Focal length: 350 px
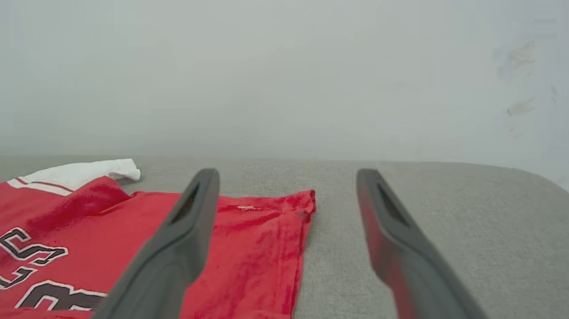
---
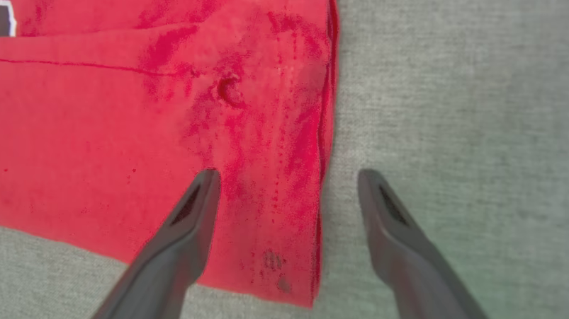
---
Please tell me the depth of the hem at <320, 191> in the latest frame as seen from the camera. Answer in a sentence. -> The z-distance from the camera to the hem at <320, 191> in the latest frame is 4.5 inches.
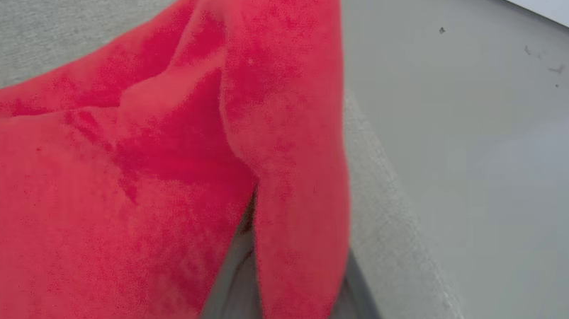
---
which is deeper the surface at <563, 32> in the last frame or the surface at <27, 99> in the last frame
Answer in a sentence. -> For the surface at <563, 32> in the last frame versus the surface at <27, 99> in the last frame, the deeper object is the surface at <563, 32> in the last frame.
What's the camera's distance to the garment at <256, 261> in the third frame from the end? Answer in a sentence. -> The garment at <256, 261> in the third frame from the end has a depth from the camera of 11.5 inches.
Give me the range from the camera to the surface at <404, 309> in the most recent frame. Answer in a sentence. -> The surface at <404, 309> in the most recent frame appears at a camera distance of 6.8 inches.
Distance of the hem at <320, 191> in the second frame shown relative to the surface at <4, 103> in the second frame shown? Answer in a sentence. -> Between the surface at <4, 103> in the second frame shown and the hem at <320, 191> in the second frame shown, the distance is 5.9 inches.
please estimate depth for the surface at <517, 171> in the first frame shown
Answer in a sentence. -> From the lens, the surface at <517, 171> in the first frame shown is about 18.5 inches away.
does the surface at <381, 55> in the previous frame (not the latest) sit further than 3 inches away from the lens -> Yep.
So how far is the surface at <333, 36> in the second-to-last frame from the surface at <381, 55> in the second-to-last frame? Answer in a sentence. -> Going straight from the surface at <333, 36> in the second-to-last frame to the surface at <381, 55> in the second-to-last frame covers 0.7 inches.
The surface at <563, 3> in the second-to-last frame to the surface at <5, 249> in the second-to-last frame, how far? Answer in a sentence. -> Between the surface at <563, 3> in the second-to-last frame and the surface at <5, 249> in the second-to-last frame, the distance is 9.3 inches.
